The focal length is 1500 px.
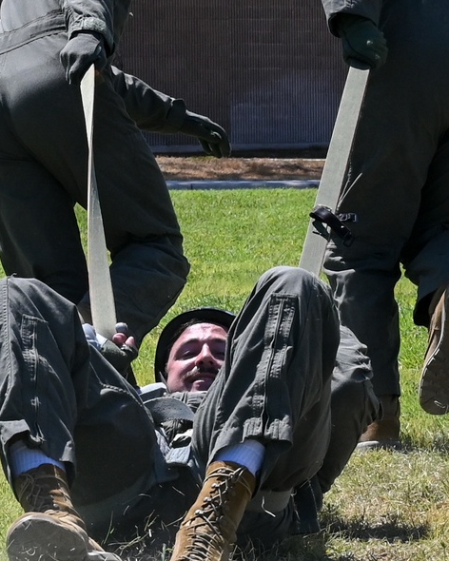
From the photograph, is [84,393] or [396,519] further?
[396,519]

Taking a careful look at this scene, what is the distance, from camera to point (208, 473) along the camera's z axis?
131 inches

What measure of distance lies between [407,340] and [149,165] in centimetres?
239

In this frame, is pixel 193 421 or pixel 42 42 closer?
pixel 193 421

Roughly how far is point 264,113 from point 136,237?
942 inches

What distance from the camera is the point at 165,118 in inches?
206

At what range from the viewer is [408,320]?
7881 millimetres

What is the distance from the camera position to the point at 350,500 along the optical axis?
4271mm

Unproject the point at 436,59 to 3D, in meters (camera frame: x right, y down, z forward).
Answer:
(0.69, -0.72, 4.86)

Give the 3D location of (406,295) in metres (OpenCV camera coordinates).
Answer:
(1.06, 0.09, 8.68)

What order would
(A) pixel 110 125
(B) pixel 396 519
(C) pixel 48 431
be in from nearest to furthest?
(C) pixel 48 431
(B) pixel 396 519
(A) pixel 110 125

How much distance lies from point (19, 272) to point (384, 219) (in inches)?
50.5

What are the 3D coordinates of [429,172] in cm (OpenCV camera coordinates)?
(70, -37, 512)

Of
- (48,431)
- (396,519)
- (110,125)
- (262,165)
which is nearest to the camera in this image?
(48,431)

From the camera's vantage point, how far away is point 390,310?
198 inches

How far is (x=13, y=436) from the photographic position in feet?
10.3

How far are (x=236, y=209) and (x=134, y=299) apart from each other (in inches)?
403

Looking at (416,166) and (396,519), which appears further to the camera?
(416,166)

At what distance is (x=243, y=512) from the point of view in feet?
10.9

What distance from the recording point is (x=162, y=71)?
28.7m

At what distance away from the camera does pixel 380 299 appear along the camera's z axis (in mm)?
5004

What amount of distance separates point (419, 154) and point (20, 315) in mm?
2087

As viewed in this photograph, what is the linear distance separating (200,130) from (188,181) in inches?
666
